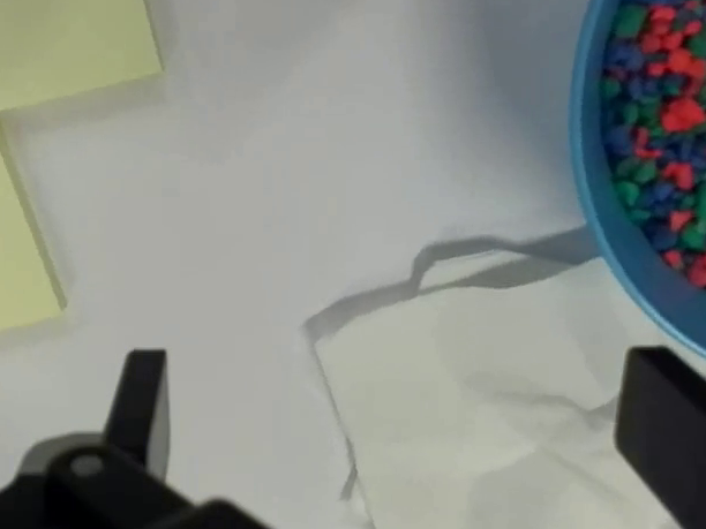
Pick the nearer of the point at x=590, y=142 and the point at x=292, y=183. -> The point at x=590, y=142
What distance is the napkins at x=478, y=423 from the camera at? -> 336 millimetres
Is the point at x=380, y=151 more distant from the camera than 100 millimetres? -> Yes
